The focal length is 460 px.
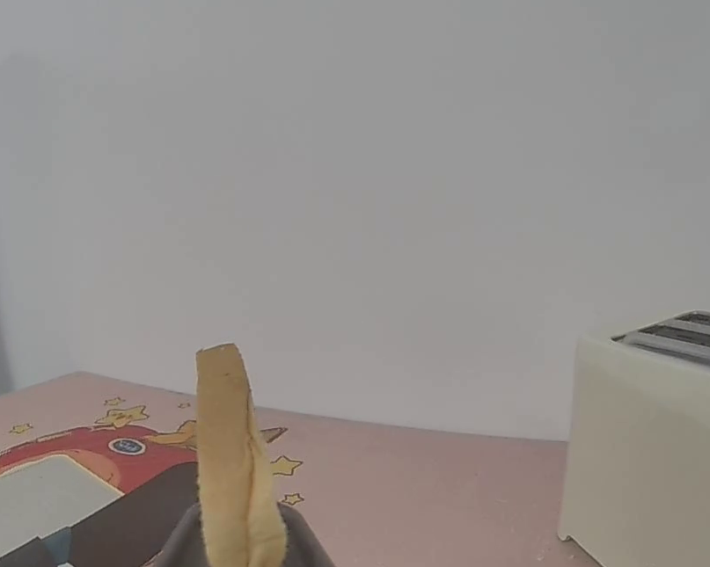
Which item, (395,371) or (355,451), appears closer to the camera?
(355,451)

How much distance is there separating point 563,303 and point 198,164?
19.85 inches

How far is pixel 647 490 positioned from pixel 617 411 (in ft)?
0.163

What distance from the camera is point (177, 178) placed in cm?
64.6

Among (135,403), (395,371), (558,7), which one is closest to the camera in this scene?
(558,7)

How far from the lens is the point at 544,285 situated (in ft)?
1.495

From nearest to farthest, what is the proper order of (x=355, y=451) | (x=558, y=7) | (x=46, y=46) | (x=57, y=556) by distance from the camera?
(x=57, y=556) → (x=558, y=7) → (x=355, y=451) → (x=46, y=46)

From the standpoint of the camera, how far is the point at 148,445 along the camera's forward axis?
52.0cm

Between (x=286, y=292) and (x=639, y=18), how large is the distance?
49.7 centimetres

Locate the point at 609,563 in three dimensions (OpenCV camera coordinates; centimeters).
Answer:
(17.6, 18.1, 26.5)

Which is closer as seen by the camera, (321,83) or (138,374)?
(321,83)

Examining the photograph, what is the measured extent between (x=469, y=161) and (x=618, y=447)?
0.306 m

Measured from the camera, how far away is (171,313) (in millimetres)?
695

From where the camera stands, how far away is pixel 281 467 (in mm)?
469

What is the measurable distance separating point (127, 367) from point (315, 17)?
674 millimetres

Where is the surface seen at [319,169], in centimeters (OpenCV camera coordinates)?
(-4.0, -13.8, 54.3)

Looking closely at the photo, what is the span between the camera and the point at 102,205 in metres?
0.736

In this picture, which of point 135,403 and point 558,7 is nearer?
point 558,7

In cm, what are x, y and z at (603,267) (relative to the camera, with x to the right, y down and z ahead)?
(24.0, -1.4, 42.8)

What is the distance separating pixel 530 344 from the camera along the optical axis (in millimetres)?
469

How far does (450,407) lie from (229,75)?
1.680ft

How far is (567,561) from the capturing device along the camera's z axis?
294mm

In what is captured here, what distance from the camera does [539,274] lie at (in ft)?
1.496
